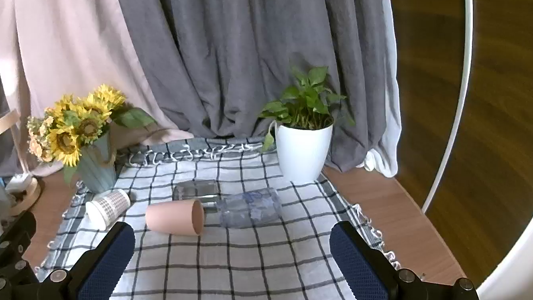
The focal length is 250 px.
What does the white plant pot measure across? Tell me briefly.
11.9 cm
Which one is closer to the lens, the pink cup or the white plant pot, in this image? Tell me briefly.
Closer: the pink cup
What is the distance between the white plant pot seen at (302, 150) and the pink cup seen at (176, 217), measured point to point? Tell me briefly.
Roughly 30.5 cm.
